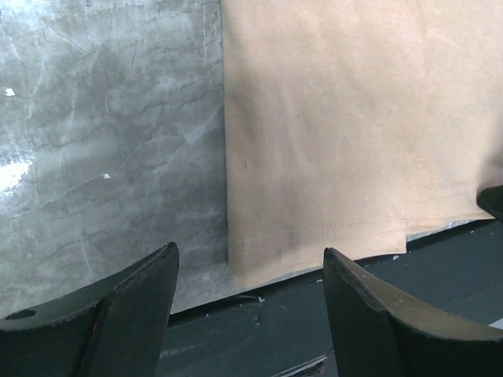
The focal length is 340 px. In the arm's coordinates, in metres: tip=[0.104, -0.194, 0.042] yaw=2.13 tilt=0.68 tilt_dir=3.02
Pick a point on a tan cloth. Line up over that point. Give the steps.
Tan cloth: at (372, 112)
Spot straight below the gripper: (222, 225)
Offset right in the picture ≈ 0.088 m
Offset up in the picture ≈ 0.054 m
Picture right, in the arm's axes = (cos(yaw), sin(yaw)) = (cos(2.13), sin(2.13)) = (-0.531, 0.848)
Picture up, in the arm's axes = (-sin(yaw), cos(yaw)) = (-0.848, -0.531)
Move = offset right × picture right + offset up × picture up = 0.088 × (-0.531, 0.848) + 0.054 × (-0.848, -0.531) = (-0.093, 0.046) m
Target = tip + move = (0.104, -0.194) + (-0.093, 0.046) = (0.011, -0.148) m
Distance to move = √((-0.093)² + 0.046²) = 0.104 m
Already lined up (within 0.02 m)? 0.104 ≥ 0.02, so no
